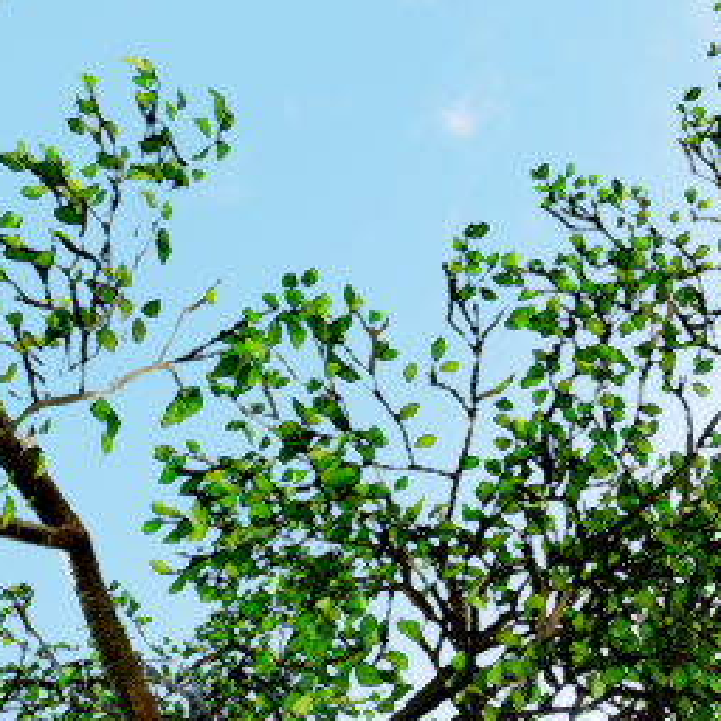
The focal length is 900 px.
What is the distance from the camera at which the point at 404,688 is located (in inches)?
168

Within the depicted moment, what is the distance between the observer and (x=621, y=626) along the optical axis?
5.37 metres

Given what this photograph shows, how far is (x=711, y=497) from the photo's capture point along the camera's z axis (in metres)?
5.70

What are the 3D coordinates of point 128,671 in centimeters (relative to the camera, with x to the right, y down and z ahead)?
(-131, 181, 672)

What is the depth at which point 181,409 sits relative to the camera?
3929 millimetres

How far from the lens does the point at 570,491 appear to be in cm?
543

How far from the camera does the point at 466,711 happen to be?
5.98 m

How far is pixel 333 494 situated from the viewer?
5.28m

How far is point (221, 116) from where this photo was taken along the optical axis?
4404mm

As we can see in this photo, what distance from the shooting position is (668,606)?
6.73m

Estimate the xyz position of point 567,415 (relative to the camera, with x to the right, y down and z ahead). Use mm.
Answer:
(1373, 344, 5976)
